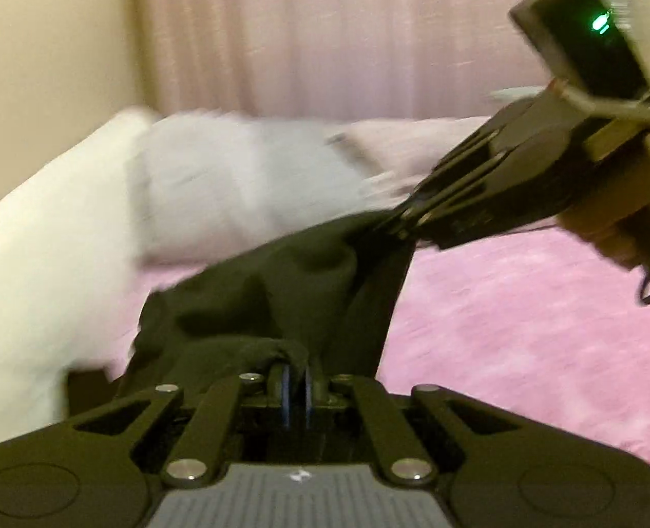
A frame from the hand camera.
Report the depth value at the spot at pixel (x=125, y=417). Somewhere near 0.080 meters.
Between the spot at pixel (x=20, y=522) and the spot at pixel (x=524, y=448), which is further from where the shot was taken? The spot at pixel (x=524, y=448) is further.
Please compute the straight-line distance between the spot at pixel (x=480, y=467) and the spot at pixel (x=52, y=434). 0.085 meters or so.
